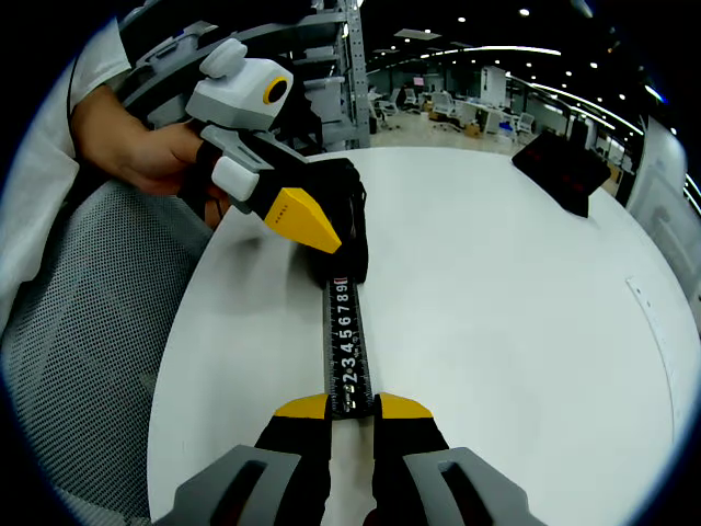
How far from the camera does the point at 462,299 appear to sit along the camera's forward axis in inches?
6.68

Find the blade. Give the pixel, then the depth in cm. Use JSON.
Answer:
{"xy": [347, 351], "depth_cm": 13.5}

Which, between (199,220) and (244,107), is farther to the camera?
(199,220)

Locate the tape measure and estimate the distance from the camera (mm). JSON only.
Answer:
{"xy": [353, 235], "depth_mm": 169}

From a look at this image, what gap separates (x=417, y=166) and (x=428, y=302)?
11.24 inches

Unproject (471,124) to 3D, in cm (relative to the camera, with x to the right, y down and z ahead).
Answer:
(207.7, -271.8, 304.7)

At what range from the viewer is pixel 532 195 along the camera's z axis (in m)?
0.291

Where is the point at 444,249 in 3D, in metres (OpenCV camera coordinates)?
(0.086, -0.027, 0.210)

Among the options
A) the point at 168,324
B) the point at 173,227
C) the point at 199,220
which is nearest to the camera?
the point at 168,324

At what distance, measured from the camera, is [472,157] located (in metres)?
0.400

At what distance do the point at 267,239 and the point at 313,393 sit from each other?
17.4 centimetres

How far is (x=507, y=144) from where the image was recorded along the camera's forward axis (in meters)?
2.889

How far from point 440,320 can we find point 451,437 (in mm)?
84

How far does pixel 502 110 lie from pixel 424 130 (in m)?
2.158

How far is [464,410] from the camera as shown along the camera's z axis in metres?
0.114

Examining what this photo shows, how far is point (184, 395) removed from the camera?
0.406 feet

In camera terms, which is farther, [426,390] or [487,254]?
[487,254]

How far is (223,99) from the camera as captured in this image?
11.0cm

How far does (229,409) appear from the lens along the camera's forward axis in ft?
0.396
